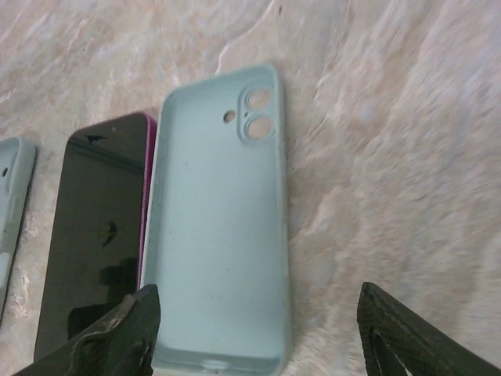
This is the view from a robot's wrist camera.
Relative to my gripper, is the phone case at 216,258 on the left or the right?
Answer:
left
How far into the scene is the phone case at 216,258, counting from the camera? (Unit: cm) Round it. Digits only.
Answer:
15
